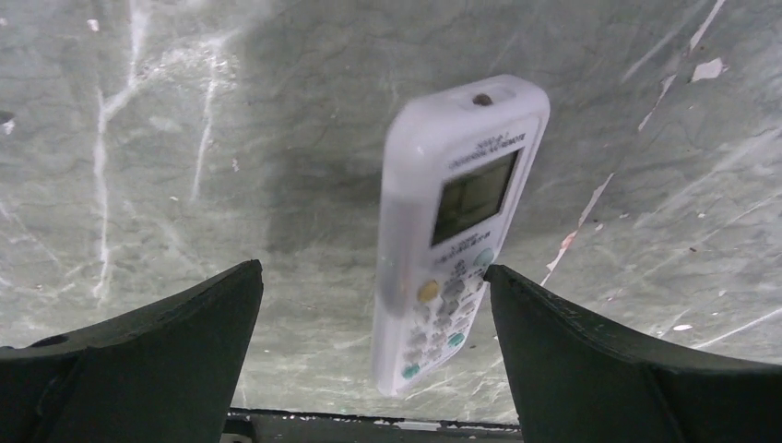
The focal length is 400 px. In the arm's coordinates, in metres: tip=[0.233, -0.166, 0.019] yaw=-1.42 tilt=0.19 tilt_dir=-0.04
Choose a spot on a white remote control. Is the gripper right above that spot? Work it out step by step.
White remote control: pixel (465, 133)
Spot straight below the gripper: (373, 248)
Error right in the picture: about 0.022 m
Error up in the picture: about 0.066 m
Picture right, in the arm's axes = (cos(yaw), sin(yaw)) = (cos(-1.42), sin(-1.42)) = (0.150, -0.989)
Picture up, in the arm's axes = (-sin(yaw), cos(yaw)) = (0.989, 0.150)
Move = error right * picture right + error up * picture up = 0.022 * (0.150, -0.989) + 0.066 * (0.989, 0.150) = (0.069, -0.012) m
Goal = tip + move = (0.233, -0.166) + (0.069, -0.012) = (0.302, -0.178) m
Distance to move = sqrt(0.069^2 + (-0.012)^2) = 0.070 m
Lined up (within 0.02 m)? 0.070 >= 0.02, so no
